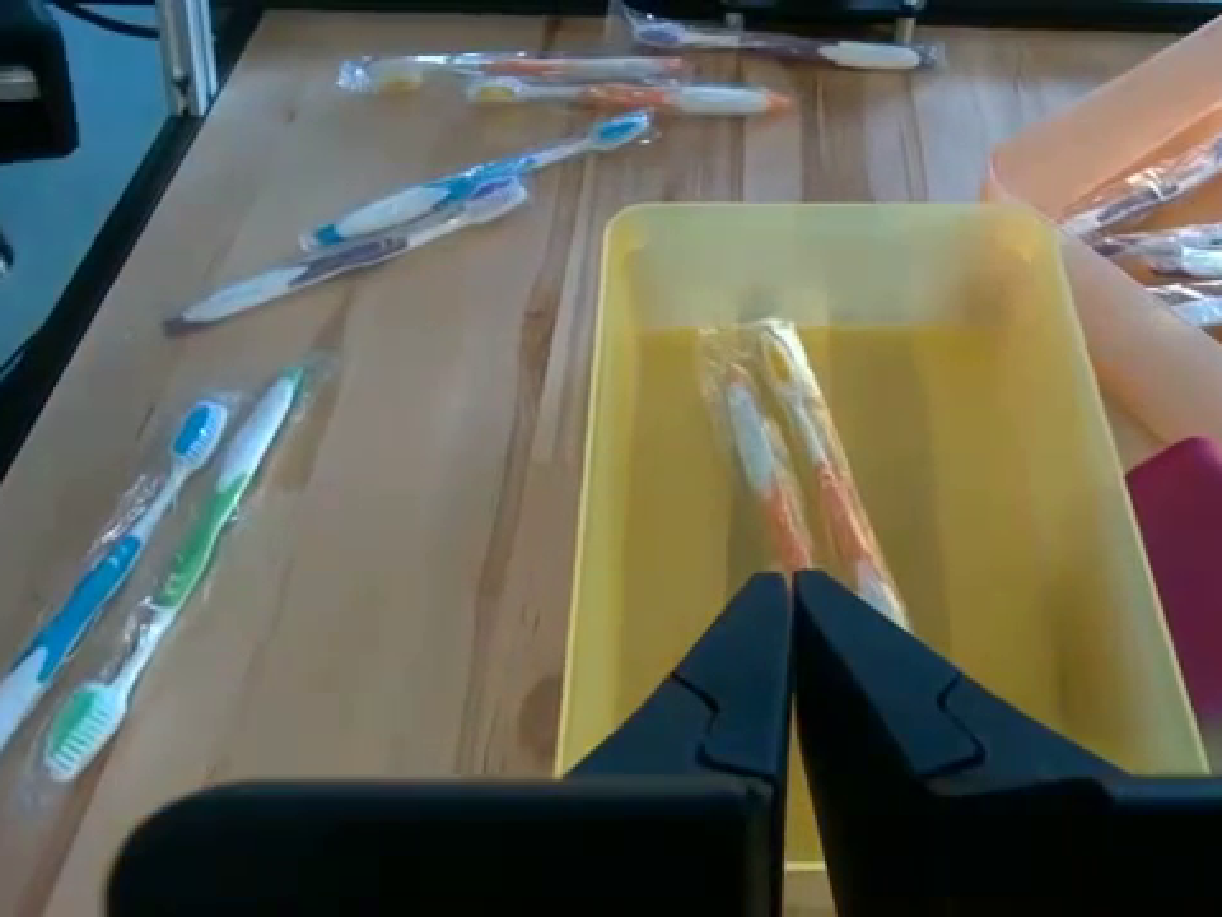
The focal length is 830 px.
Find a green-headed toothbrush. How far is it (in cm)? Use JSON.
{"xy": [85, 724], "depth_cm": 28.6}
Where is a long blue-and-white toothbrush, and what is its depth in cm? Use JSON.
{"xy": [1, 714], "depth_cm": 29.0}
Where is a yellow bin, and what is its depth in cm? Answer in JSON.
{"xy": [917, 289], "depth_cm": 37.8}
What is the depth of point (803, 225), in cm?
35.2
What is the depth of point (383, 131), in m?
0.47
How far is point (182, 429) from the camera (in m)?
0.35
